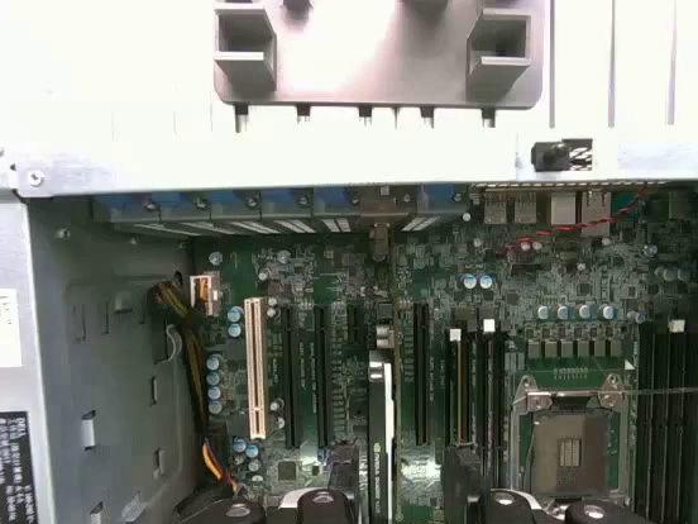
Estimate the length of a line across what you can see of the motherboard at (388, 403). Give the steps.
True size ≈ 27.6 cm
Edges: (213, 429), (650, 366)
Apparent size = √((650 - 213)² + (429 - 366)²) = 442 px
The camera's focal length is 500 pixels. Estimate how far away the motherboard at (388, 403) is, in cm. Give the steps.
Depth = focal length · true size / apparent size = 500 · 27.6 / 442 = 31.2 cm
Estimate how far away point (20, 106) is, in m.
0.31
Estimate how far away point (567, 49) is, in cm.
31.9
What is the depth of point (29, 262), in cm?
16.2
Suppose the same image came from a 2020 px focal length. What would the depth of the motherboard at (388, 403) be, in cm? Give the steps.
Depth = focal length · true size / apparent size = 2020 · 27.6 / 442 = 126.1 cm
